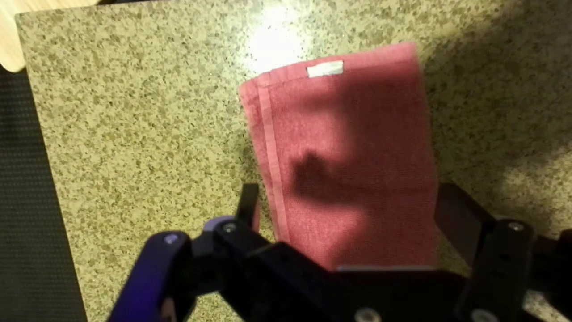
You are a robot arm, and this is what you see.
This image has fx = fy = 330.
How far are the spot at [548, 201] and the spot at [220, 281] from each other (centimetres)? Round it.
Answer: 30 cm.
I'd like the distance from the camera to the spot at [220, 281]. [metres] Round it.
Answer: 0.12 m.
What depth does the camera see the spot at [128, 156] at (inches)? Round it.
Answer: 12 in.
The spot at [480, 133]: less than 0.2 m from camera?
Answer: No.
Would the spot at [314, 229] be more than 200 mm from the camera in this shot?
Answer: Yes.
